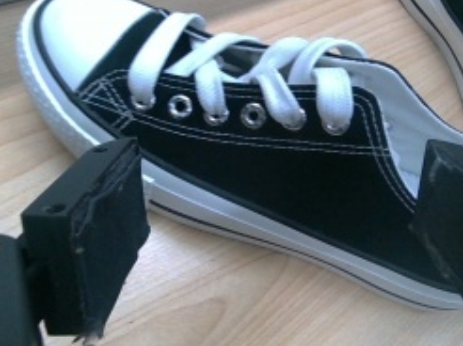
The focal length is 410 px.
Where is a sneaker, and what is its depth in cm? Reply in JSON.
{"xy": [281, 128], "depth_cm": 15.6}
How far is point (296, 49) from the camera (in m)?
0.161
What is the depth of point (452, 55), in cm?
29.1
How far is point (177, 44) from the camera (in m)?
0.174
